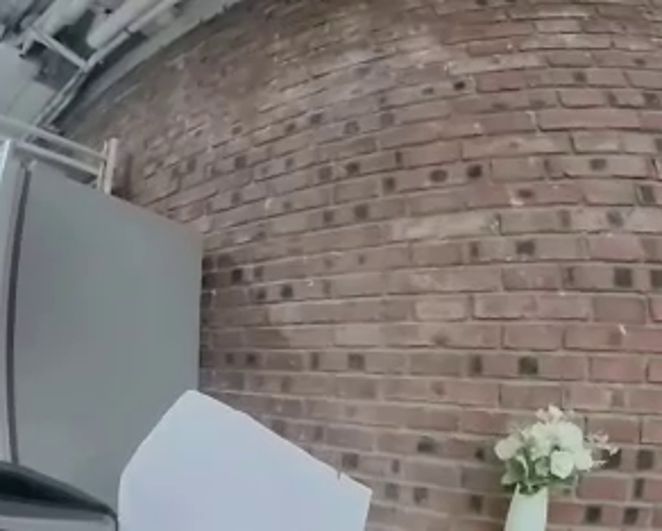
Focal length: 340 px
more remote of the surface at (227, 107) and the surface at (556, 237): the surface at (227, 107)
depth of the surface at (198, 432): 9.0 inches
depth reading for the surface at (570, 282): 24.8 inches
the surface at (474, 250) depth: 28.2 inches
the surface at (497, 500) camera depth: 21.8 inches
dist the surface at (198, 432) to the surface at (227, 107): 44.6 inches
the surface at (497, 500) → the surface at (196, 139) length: 52.6 inches
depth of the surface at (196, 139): 45.3 inches
